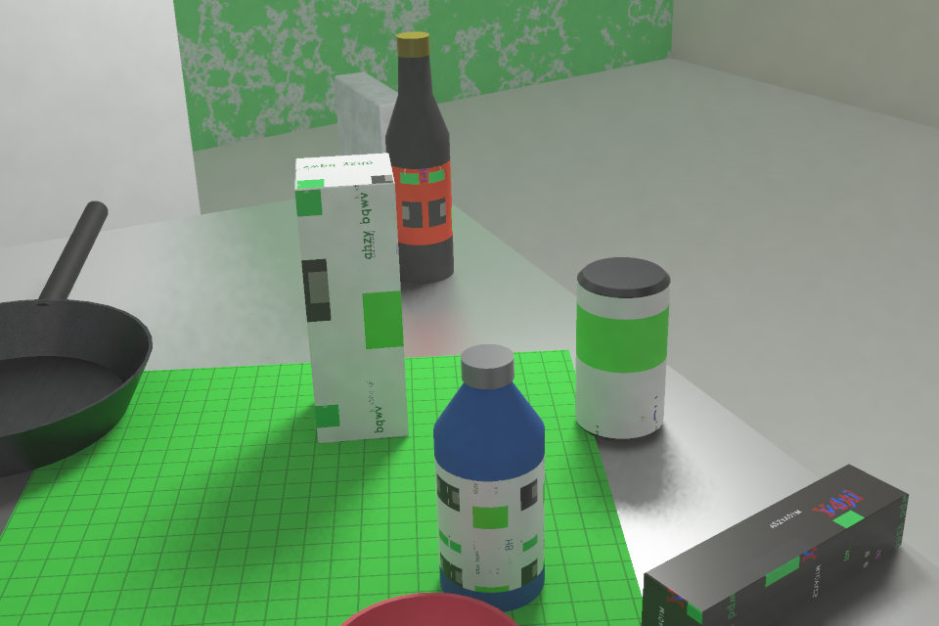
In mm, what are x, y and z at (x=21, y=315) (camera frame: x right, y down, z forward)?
(-383, 2, 1019)

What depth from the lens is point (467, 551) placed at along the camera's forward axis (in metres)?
0.689

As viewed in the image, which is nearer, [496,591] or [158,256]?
[496,591]

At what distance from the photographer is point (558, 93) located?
4572 mm

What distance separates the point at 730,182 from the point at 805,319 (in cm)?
95.9

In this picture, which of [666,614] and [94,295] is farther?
[94,295]

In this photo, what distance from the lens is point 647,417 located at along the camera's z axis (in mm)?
865

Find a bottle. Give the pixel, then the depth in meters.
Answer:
(421,167), 1.096 meters

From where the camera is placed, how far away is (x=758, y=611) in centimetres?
67.3

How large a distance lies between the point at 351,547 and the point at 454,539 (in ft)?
0.334

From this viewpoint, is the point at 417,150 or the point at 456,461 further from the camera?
the point at 417,150

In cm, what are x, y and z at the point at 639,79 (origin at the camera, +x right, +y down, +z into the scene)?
(67.2, -92.4, 472.9)

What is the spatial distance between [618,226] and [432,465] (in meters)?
2.490

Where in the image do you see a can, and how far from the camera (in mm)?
(621, 347), 837 mm

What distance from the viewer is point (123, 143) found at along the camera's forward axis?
1.771 m

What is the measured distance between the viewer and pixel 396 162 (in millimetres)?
1101

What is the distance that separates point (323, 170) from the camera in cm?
83.2

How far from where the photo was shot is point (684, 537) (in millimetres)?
766

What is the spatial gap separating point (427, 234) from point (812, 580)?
21.27 inches
